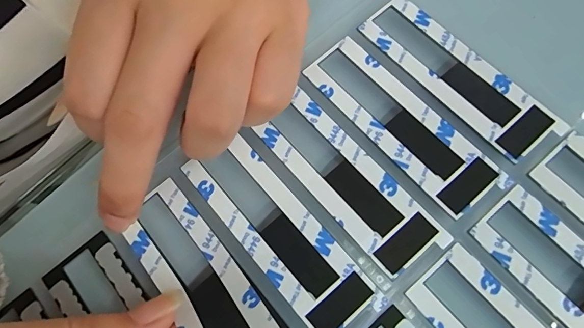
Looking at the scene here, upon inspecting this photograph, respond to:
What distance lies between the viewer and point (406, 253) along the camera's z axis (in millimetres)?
144

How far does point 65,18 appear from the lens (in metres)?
0.174

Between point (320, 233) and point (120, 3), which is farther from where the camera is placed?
point (320, 233)

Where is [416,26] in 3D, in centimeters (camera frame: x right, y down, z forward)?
(5.5, -6.1, 17.7)

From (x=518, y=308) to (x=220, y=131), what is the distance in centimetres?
11.5

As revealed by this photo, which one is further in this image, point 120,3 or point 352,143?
point 352,143

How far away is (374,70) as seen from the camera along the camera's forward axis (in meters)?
0.170

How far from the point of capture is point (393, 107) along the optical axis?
16.9 cm

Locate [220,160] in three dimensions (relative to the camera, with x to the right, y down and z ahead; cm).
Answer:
(-2.9, -0.2, 16.4)

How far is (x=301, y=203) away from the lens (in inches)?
6.04

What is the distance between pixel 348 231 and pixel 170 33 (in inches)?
3.59

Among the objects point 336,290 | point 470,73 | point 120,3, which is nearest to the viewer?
point 120,3

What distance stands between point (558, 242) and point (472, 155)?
4.2 cm

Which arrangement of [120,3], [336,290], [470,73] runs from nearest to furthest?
[120,3]
[336,290]
[470,73]

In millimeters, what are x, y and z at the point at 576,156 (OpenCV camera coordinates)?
(108, -3, 151)

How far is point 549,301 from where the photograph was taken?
135mm

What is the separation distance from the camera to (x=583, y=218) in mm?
143

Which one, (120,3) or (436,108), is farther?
(436,108)

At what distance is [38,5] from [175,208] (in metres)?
0.102

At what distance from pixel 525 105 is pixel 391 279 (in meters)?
0.088

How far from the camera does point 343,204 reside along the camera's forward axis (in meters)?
0.152

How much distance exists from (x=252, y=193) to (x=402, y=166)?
0.060 metres

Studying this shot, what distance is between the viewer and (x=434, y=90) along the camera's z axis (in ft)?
0.541
